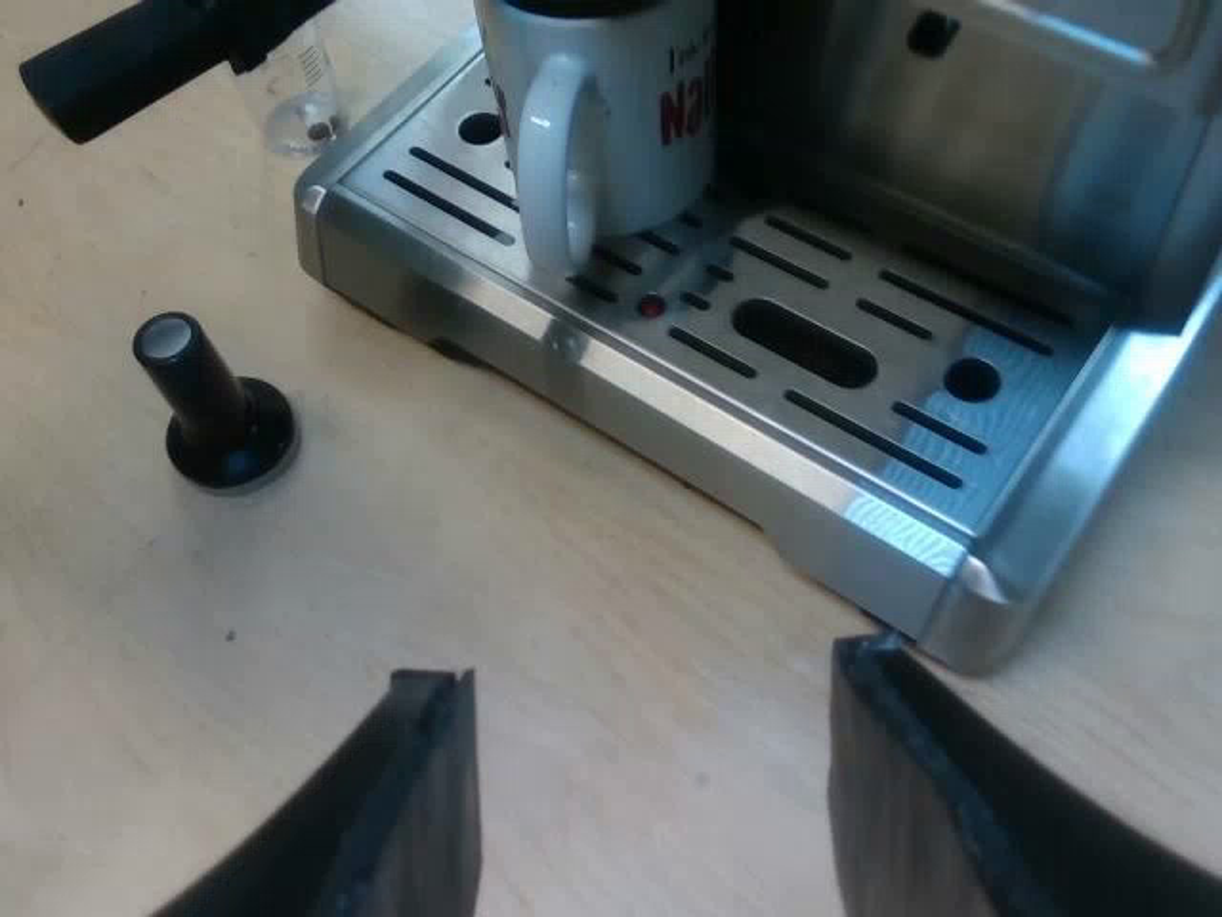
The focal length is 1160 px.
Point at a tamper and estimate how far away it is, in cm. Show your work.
Location: (210, 411)
Edge pixels: (131, 348), (275, 471)
Apparent size = sqrt((275 - 131)^2 + (471 - 348)^2) = 189 px
Real size ≈ 7.2 cm
Depth = focal length * real size / apparent size = 1160 * 7.2 / 189 = 44.2 cm
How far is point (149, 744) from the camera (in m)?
0.406
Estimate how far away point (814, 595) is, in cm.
42.0
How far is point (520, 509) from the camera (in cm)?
44.5
